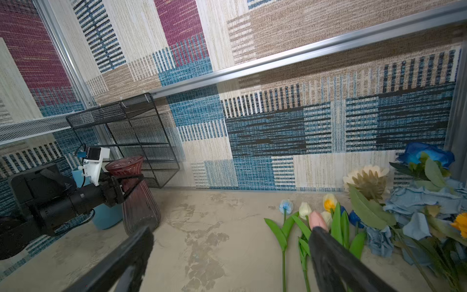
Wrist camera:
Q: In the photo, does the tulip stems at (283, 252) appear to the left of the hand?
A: No.
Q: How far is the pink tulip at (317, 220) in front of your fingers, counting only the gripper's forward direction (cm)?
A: 18.6 centimetres.
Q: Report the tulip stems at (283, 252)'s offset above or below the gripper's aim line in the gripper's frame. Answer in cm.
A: 26.1 centimetres down.
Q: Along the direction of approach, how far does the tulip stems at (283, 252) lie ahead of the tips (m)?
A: 0.151 metres.
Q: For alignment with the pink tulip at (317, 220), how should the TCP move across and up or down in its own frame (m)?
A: 0.190 metres to the right, then 0.213 metres down.
